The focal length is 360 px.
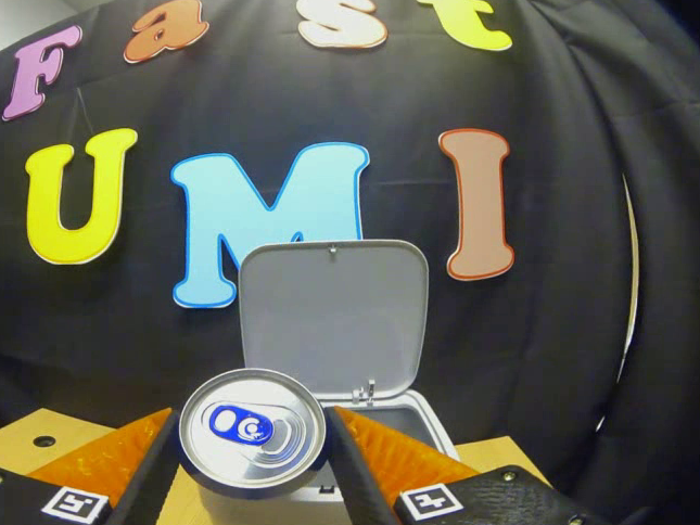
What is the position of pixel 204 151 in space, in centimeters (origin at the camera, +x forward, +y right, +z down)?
(53.2, -24.2, -22.4)

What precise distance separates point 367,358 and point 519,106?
62.6 cm

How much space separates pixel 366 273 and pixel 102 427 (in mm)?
739

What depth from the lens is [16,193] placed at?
476 mm

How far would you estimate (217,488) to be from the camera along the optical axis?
3.84 inches

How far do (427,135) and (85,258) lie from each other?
0.678 m

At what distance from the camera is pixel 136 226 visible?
1.722 ft

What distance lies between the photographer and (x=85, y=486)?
0.182 ft

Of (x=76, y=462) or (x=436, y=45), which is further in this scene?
(x=436, y=45)

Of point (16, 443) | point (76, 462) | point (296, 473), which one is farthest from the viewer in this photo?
point (16, 443)

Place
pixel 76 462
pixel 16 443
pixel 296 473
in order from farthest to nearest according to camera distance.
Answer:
pixel 16 443 → pixel 296 473 → pixel 76 462

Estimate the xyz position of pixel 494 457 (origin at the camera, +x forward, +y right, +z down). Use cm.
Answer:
(59.0, 35.1, 45.5)

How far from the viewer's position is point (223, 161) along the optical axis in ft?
1.741

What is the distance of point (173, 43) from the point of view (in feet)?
1.733

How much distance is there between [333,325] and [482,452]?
22.74 inches

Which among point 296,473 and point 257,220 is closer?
point 296,473

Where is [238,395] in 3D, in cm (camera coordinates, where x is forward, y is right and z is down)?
(12.9, -4.4, 6.4)

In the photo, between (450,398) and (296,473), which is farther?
(450,398)

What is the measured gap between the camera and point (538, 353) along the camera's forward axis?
63.1 cm

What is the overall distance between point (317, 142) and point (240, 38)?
32.6 centimetres

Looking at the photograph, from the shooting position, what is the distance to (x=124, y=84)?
516mm

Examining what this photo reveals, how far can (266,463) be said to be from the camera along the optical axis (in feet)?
0.354
